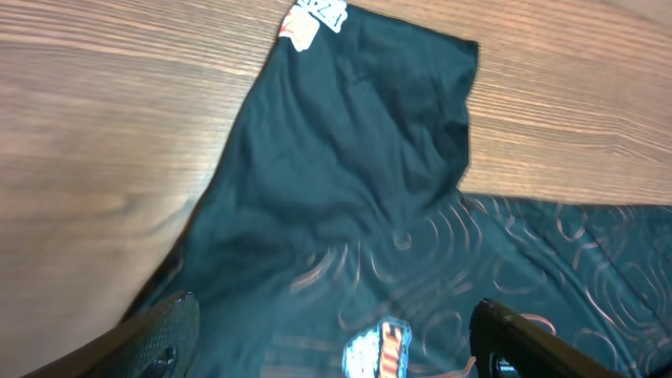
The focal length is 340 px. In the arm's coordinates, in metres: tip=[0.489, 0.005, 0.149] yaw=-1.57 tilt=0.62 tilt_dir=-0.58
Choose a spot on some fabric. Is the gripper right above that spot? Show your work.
Fabric: pixel (339, 239)
Going straight down, the gripper lands at: (254, 246)
Error right in the picture ≈ 0.065 m
Error up in the picture ≈ 0.004 m
Picture right, in the arm's axes = (cos(yaw), sin(yaw)) = (cos(-1.57), sin(-1.57)) = (0.001, -1.000)
Picture up, in the arm's axes = (-sin(yaw), cos(yaw)) = (1.000, 0.001)
Move = error right * picture right + error up * picture up = 0.065 * (0.001, -1.000) + 0.004 * (1.000, 0.001) = (0.004, -0.065) m
New position = tip + move = (0.489, 0.005) + (0.004, -0.065) = (0.493, -0.060) m
Distance to move = sqrt(0.004^2 + (-0.065)^2) = 0.065 m
Lined up (within 0.02 m)? 0.065 >= 0.02, so no
